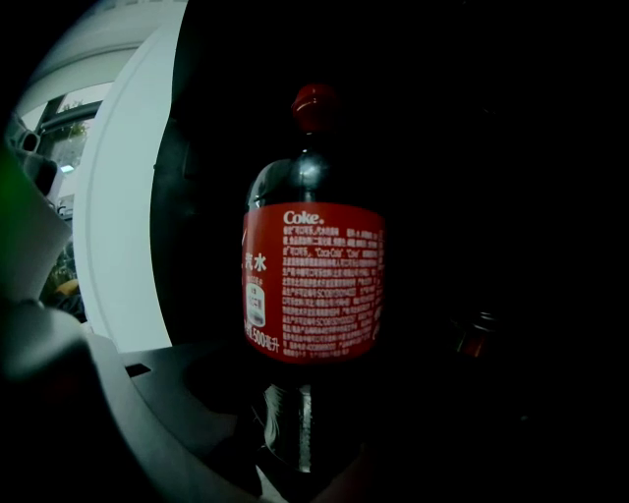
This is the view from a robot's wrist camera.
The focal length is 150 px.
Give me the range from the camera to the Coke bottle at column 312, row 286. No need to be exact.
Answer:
Approx. 68 millimeters.
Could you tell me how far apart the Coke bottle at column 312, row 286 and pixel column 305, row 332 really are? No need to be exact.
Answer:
Approx. 24 millimeters.
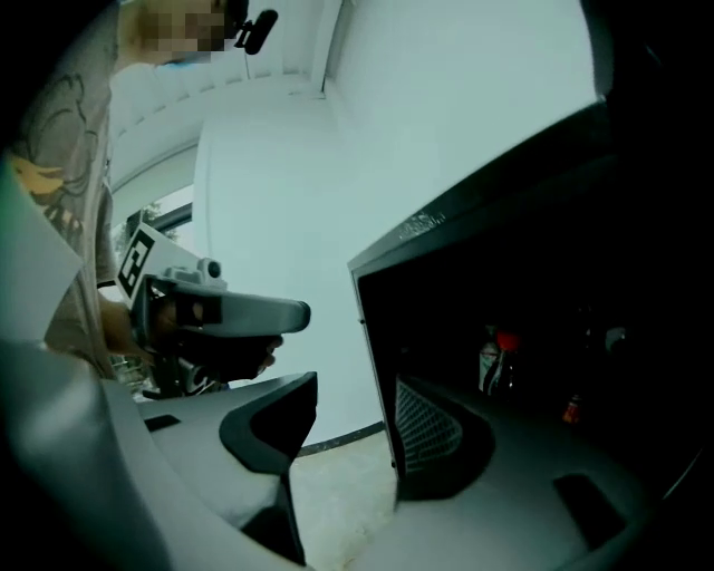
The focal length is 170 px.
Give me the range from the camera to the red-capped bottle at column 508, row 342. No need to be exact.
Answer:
Approx. 277 millimeters.
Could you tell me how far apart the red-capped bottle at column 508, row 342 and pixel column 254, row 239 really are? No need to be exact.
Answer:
Approx. 1046 millimeters.
